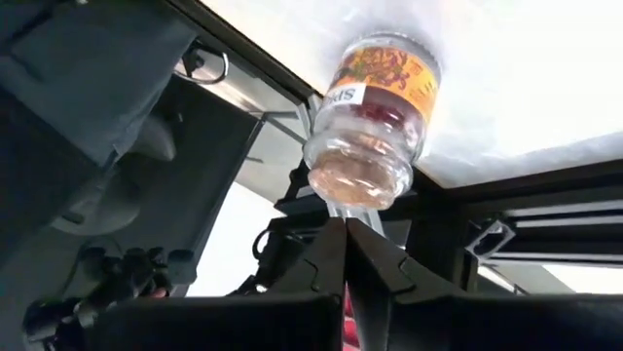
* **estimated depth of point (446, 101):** 14.0 centimeters.
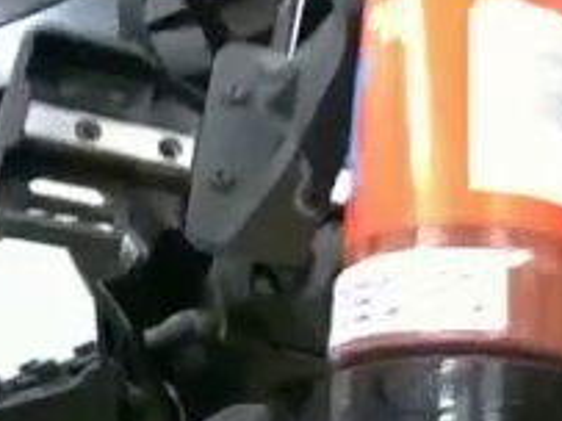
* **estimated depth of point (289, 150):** 21.0 centimeters.
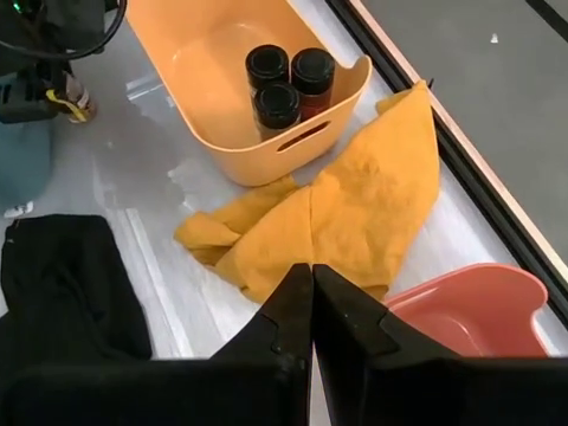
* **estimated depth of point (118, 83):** 52.1 centimeters.
